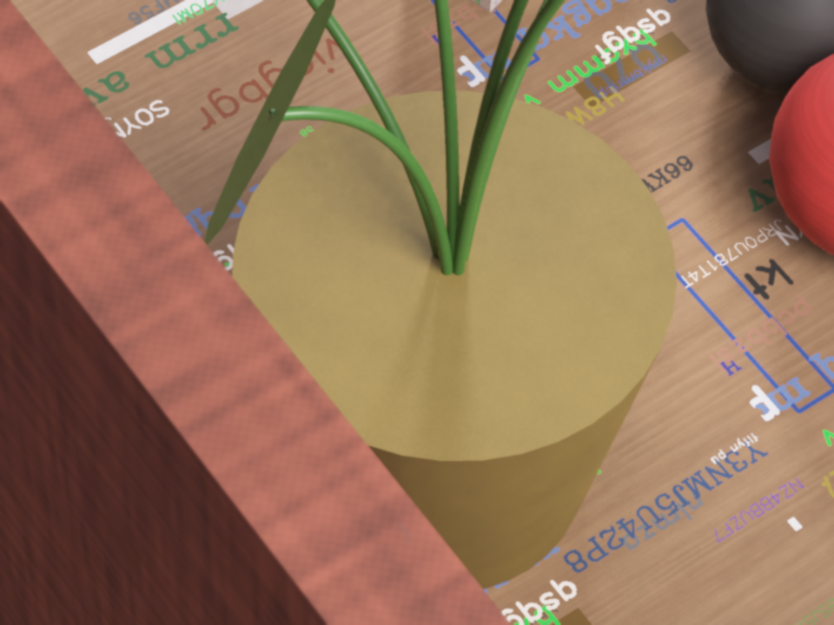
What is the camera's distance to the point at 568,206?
3.325 feet

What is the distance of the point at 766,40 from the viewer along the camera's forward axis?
1148mm

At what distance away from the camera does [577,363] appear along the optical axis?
38.66 inches

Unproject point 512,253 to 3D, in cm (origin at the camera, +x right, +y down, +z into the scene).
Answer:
(3.0, -1.8, 100.3)

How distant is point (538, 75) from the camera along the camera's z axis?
1.195 meters

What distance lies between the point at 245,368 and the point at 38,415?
0.072m

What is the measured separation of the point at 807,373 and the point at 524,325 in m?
0.174

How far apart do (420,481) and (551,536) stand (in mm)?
97

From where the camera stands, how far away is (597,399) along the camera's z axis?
975 millimetres

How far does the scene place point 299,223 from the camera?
100.8cm

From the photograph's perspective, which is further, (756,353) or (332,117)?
(756,353)

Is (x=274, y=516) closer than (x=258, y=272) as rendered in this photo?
Yes

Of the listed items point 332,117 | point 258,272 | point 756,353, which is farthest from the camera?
point 756,353

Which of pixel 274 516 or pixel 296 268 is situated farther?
pixel 296 268

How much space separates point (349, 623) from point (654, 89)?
78.1 centimetres

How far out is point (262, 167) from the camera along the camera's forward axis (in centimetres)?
117.0

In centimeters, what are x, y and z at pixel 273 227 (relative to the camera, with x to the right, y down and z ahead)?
(-4.5, -2.6, 100.7)

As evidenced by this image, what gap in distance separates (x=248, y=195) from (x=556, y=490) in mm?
206

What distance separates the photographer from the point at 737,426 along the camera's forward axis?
111.5 cm

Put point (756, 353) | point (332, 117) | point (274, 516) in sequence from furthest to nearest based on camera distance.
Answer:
point (756, 353)
point (332, 117)
point (274, 516)

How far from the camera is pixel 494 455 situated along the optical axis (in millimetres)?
964

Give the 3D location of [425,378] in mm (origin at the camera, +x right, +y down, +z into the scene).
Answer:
(2, 20, 978)
